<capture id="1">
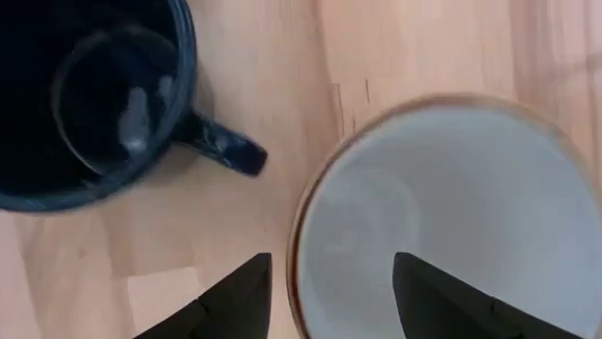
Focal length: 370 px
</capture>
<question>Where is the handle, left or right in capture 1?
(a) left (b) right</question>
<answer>(a)</answer>
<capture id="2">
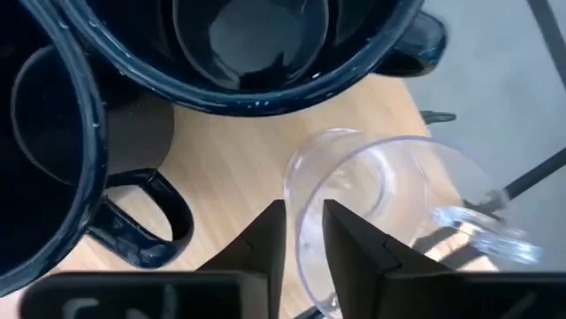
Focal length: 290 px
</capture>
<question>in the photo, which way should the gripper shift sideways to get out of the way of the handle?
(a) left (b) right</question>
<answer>(a)</answer>
